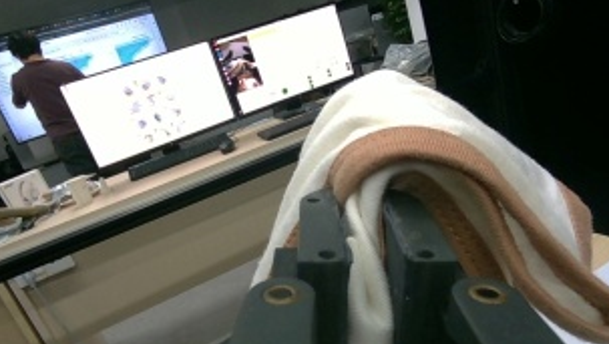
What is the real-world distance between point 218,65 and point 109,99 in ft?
1.518

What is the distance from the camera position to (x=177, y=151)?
6.205ft

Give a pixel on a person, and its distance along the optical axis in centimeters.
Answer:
(47, 83), 339.9 centimeters

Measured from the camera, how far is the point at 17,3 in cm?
477.0

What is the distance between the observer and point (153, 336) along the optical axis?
2.042 metres

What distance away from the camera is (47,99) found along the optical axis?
341.3 cm

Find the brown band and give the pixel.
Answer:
[499,204]

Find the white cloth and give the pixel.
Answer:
(417, 119)

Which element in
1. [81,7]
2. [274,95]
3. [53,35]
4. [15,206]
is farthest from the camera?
[81,7]

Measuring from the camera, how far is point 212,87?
76.05 inches

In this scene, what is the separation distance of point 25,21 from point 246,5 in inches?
97.72

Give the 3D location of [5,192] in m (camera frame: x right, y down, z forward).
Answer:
(-1.160, 0.080, 1.722)

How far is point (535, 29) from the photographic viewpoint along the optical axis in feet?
3.985

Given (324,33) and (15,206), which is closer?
(15,206)

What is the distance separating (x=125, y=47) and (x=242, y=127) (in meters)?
2.930

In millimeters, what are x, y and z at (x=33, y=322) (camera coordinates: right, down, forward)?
(-899, 501, 1445)

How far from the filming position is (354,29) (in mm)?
5458

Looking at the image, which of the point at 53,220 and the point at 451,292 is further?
the point at 53,220

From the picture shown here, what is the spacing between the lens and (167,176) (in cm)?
164.1

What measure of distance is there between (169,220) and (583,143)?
1362 mm
